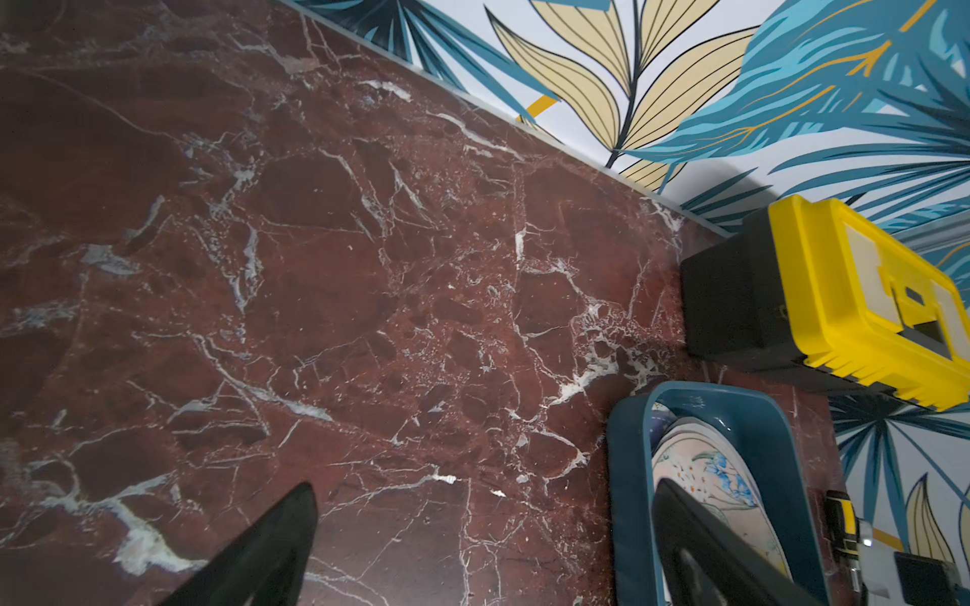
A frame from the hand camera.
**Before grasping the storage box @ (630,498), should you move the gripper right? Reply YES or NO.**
YES

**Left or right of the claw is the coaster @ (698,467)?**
right

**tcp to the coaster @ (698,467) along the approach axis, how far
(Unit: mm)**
~199 millimeters

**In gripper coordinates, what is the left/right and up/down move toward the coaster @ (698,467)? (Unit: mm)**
right 242 millimeters, down 241 millimeters

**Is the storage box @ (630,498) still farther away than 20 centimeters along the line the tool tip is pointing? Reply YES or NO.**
NO

